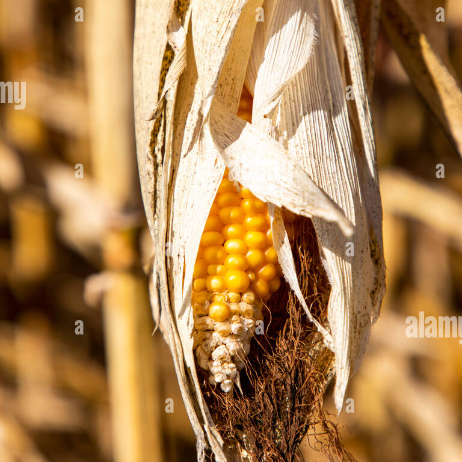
| depth to the pale husk leaf at 346,21 | 20.4 cm |
| depth to the dried husk leaf at 317,111 | 20.0 cm |
| depth to the corn cob | 19.5 cm |
| depth to the papery dry leaf at 428,30 | 24.0 cm |
| depth to point 203,236 | 20.0 cm |
